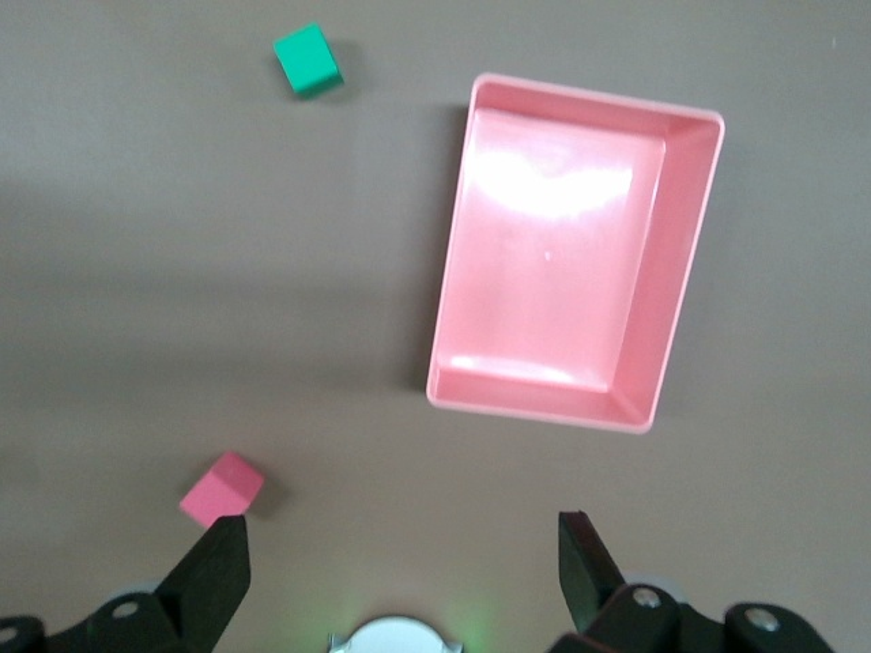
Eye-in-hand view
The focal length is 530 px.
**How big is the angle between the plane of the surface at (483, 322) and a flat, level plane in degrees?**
1°

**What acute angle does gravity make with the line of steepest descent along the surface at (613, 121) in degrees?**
6°

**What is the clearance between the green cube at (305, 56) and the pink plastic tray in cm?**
13.3 cm

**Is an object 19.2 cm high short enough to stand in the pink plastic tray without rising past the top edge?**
Nope

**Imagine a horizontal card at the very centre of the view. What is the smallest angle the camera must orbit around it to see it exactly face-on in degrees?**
13°

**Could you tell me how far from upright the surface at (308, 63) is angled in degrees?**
88°

